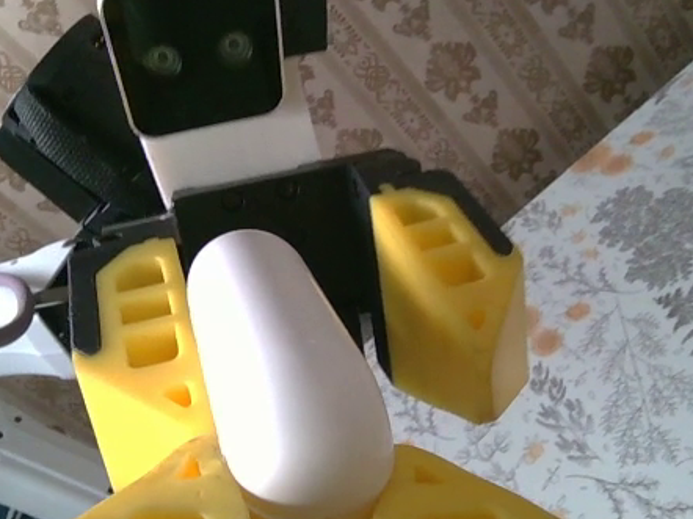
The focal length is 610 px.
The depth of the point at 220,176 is seven inches.
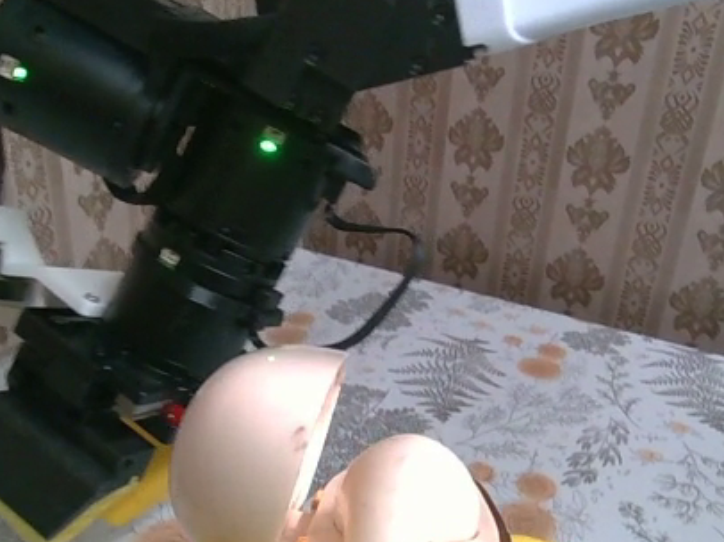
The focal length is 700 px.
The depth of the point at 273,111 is ten inches.
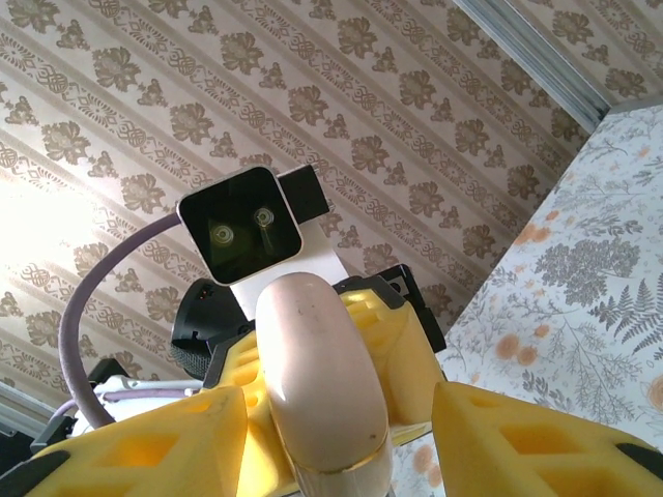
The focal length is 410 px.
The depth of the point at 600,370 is seventeen inches.
